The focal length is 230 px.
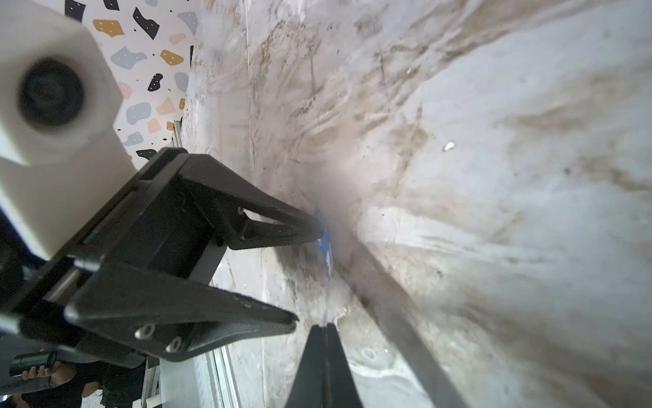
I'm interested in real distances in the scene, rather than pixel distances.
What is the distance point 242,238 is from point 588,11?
0.17 m

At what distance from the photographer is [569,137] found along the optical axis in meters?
0.06

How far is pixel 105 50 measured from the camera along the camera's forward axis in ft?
1.45

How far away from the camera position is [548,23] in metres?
0.07

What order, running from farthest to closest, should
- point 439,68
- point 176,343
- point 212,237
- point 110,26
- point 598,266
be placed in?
point 110,26 → point 212,237 → point 176,343 → point 439,68 → point 598,266

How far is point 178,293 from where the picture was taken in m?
0.09

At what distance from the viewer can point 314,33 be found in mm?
149

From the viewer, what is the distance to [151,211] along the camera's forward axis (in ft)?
0.36

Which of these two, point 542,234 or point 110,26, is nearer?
point 542,234

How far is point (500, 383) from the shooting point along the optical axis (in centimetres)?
7.2

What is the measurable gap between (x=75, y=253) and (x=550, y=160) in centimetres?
17.2

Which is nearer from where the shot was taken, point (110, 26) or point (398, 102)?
point (398, 102)

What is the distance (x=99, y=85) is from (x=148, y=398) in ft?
2.98

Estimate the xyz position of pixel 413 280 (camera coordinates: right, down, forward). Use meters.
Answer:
(0.035, 0.028, 0.094)

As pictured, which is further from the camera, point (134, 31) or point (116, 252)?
point (134, 31)

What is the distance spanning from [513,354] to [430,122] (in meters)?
0.07

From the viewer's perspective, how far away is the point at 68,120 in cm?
7.0

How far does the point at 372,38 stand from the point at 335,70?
0.03 meters

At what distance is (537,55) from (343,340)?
12.9cm

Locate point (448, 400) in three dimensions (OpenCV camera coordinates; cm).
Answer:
(4.3, 6.4, 8.3)

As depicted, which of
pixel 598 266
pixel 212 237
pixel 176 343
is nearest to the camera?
pixel 598 266

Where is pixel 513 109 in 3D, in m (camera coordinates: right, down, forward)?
(0.057, -0.027, 0.072)

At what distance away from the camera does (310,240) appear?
0.13 m
